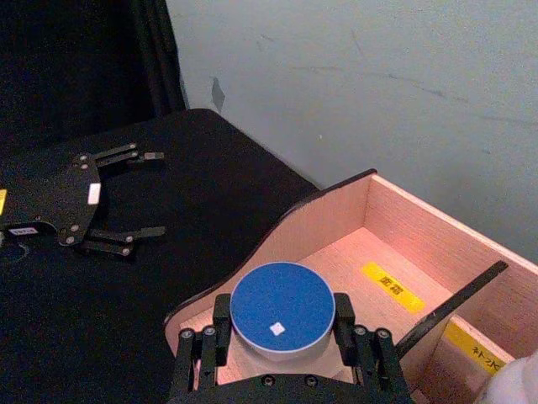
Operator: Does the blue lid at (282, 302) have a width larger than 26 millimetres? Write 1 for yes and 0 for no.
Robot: 1
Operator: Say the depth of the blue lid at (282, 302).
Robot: Its depth is about 14.9 centimetres.
